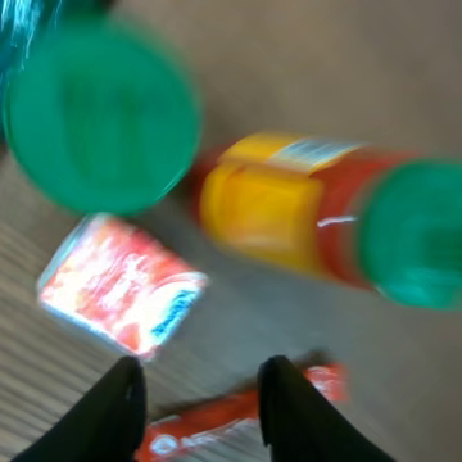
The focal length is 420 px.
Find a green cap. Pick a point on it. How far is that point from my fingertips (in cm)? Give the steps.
Where the fingertips would meet: at (202, 379), depth ≈ 9.5 cm
Green cap: at (100, 117), depth ≈ 14.1 cm
Ahead = object depth − fingertip depth = 14.1 − 9.5 = 4.6 cm
Right of the fingertips ≈ -3.5 cm
Down from the fingertips ≈ -7.3 cm
Straight-line distance = √(ahead² + right² + down²) = √(4.6² + (-3.5)² + (-7.3)²) = 9.3 cm
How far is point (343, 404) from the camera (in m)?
0.31
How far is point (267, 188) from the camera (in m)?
0.15
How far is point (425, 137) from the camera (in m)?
0.29
